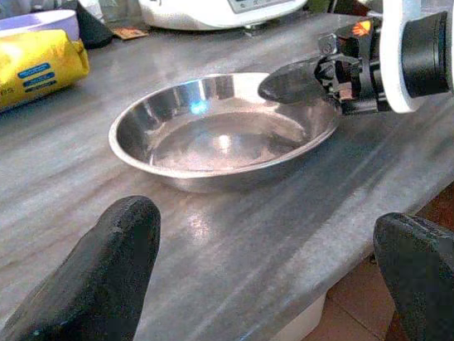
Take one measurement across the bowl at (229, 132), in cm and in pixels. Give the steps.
Real size ≈ 14.4 cm
Edge pixels: (109, 140), (336, 125)
Size in pixels = √((336 − 109)² + (140 − 125)²) = 227 px
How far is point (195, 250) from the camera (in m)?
0.17
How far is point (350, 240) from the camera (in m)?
0.17
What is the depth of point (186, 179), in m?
0.19
